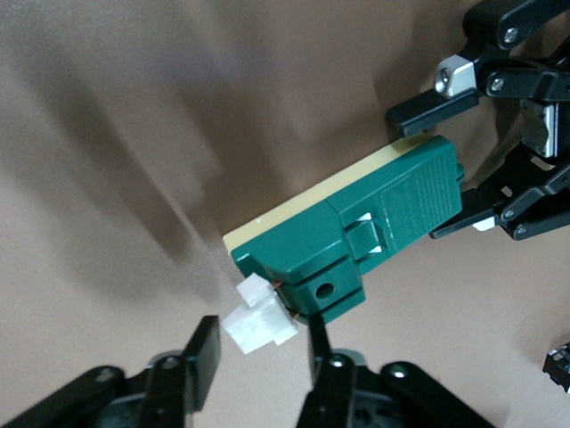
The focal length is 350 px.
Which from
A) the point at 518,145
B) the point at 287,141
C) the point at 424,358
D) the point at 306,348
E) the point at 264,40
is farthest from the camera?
the point at 424,358

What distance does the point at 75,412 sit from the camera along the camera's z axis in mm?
94

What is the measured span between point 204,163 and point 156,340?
103 millimetres

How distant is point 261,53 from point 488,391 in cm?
40.5

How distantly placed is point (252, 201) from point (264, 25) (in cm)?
7.7

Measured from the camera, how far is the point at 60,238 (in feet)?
0.482

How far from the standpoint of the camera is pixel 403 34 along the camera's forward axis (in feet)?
0.517

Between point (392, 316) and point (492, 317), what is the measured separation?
0.114 meters

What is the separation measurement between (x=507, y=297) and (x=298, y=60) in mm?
267

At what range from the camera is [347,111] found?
0.165 metres

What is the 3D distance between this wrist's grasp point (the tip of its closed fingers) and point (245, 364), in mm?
67

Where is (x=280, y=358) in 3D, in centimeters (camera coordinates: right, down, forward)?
(-0.4, 9.5, 22.8)

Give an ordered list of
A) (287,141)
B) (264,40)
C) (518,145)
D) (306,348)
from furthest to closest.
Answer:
1. (306,348)
2. (518,145)
3. (287,141)
4. (264,40)

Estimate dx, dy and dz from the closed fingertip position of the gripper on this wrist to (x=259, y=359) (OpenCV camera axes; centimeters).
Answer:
(-0.7, 3.3, 5.7)

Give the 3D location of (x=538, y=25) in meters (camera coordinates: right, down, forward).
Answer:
(0.096, -0.073, 0.131)

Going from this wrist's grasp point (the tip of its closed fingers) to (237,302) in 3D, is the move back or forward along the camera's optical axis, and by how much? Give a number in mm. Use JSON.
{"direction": "forward", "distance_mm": 30}

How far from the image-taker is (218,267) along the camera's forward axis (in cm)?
17.9

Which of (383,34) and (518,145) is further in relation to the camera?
(518,145)

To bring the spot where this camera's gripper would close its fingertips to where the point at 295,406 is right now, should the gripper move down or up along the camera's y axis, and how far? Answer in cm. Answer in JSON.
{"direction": "down", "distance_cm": 8.3}

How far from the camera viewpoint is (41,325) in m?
0.161

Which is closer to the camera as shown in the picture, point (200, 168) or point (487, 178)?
point (200, 168)

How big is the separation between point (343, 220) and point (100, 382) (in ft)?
0.352

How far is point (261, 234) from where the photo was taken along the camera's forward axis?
0.157m

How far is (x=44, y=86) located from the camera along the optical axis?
122 mm

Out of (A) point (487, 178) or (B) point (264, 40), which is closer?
(B) point (264, 40)

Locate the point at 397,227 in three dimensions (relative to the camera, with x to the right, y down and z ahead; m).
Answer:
(0.054, 0.006, 0.169)

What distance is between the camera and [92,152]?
0.447 ft
